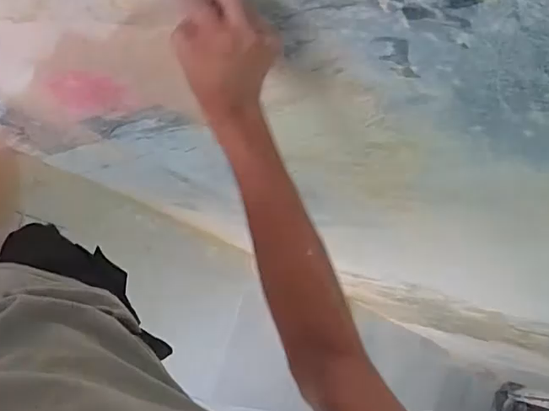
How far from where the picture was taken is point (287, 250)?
1.463 feet

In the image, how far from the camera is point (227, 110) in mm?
437

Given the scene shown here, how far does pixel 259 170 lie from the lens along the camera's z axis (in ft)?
1.467

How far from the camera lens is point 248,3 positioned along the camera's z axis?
41.4 centimetres

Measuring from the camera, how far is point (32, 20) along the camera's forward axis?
0.553 m

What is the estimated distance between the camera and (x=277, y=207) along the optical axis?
1.466ft
